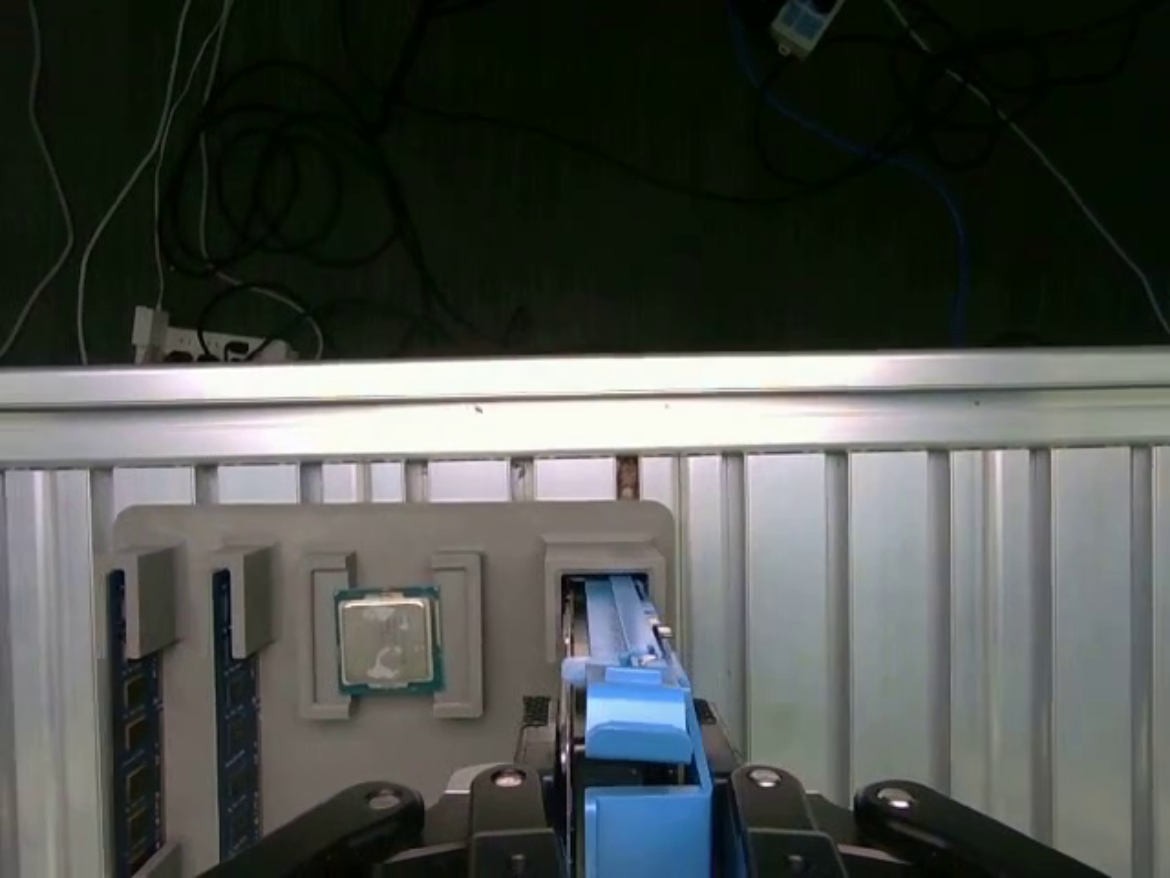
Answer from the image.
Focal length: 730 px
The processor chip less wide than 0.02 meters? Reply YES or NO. NO
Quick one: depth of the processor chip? 0.254 meters
